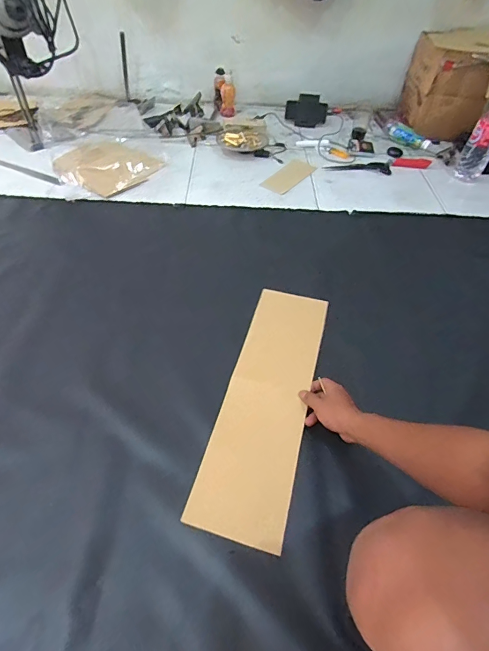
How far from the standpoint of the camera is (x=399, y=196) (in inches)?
49.21

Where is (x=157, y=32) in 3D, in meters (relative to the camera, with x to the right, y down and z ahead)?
(-0.329, -1.108, 1.412)

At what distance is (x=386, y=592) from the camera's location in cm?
21.4

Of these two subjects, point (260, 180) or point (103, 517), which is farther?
point (260, 180)

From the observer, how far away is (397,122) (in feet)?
4.640

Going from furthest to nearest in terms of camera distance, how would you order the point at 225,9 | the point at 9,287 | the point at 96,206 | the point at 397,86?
the point at 397,86, the point at 225,9, the point at 96,206, the point at 9,287

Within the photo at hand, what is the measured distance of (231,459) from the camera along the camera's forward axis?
620mm

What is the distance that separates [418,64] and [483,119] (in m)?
0.414

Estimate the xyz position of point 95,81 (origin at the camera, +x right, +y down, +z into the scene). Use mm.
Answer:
(-604, -989, 1517)

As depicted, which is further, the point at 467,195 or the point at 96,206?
the point at 467,195

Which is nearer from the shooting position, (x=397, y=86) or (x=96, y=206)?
(x=96, y=206)

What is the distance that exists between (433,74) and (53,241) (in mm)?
1354

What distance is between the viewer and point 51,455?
624 millimetres

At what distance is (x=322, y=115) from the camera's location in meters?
1.469

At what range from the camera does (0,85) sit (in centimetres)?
158.6

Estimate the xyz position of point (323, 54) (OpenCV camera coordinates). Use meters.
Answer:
(0.310, -1.066, 1.469)

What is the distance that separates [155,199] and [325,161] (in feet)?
1.980

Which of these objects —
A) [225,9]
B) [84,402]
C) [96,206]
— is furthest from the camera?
[225,9]

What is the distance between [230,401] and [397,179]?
1009mm

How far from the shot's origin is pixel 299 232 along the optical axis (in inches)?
43.13

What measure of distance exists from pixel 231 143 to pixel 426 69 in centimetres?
74.4

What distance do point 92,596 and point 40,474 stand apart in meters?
0.203

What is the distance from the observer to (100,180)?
42.61 inches
